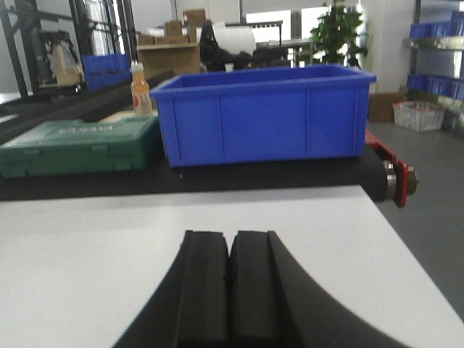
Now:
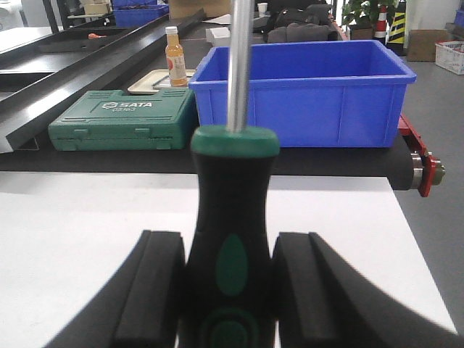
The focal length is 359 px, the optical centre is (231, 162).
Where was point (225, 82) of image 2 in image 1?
[188, 89]
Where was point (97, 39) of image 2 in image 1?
[66, 97]
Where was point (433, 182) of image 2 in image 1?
[408, 190]
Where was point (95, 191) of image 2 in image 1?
[41, 214]
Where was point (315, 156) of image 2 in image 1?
[285, 168]
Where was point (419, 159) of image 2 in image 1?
[391, 167]
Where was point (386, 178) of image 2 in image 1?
[359, 186]
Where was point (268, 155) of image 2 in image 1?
moved
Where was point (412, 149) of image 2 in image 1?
[382, 159]
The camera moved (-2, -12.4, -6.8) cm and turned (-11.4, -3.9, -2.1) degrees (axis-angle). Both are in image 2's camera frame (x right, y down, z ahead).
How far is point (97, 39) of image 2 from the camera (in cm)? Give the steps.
Match in image 1: (66, 97)
Lens distortion: small
With the camera's turn undone = (66, 97) rotated by (11.4, 3.9, 2.1) degrees = (90, 17)
Disparity in y = 17 − 39 = -22 px
Pixels from centre = 17 − 162 = -145 px
Depth = (focal length × move down − pixels from centre × move ahead) ÷ disparity = (359 × (-12.4) − (-145) × (-6.8)) ÷ (-22) = (-4451.6 − 986) ÷ (-22) = -5437.6 ÷ (-22) = 247.2 cm
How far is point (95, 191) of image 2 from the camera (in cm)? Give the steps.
Match in image 1: (41, 214)
Lens distortion: small
With the camera's turn undone = (41, 214) rotated by (11.4, 3.9, 2.1) degrees = (72, 135)
Disparity in y = 135 − 191 = -56 px
Pixels from centre = 135 − 162 = -27 px
Depth = (focal length × move down − pixels from centre × move ahead) ÷ disparity = (359 × (-12.4) − (-27) × (-6.8)) ÷ (-56) = (-4451.6 − 183.6) ÷ (-56) = -4635.2 ÷ (-56) = 82.8 cm
